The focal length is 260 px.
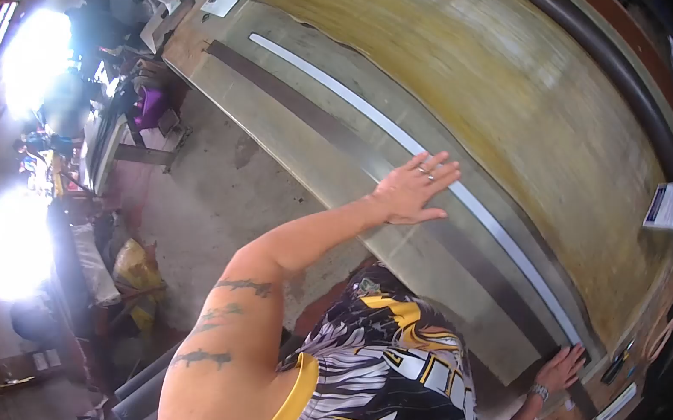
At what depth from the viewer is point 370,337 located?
34.5cm

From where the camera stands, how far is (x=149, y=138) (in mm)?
2103

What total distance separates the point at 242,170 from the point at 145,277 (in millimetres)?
1401

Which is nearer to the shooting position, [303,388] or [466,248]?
[303,388]

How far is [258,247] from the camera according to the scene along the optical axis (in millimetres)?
347

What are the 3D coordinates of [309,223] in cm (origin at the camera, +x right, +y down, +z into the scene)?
(-4.0, 2.0, 39.3)

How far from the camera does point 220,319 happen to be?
8.77 inches

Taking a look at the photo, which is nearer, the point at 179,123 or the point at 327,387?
the point at 327,387

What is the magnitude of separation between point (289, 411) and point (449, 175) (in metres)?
0.455

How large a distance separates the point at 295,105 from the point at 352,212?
30.7cm

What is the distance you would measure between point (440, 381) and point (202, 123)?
2051 mm

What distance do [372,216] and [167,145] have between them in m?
2.159

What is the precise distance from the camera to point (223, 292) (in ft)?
0.875

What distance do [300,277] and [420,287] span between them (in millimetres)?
1120

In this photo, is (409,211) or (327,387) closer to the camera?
(327,387)

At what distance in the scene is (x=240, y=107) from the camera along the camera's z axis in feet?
2.039

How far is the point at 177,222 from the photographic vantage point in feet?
6.228

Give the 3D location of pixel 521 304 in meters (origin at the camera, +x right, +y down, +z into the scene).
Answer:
(0.389, 0.191, 0.420)

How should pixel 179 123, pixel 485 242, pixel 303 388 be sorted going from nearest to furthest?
pixel 303 388 → pixel 485 242 → pixel 179 123

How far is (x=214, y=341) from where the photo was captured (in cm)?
19.2

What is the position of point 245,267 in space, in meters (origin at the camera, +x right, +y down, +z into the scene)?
(-0.114, 0.072, 0.311)

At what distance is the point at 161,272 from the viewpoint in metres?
2.002

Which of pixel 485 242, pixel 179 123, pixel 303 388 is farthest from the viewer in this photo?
pixel 179 123
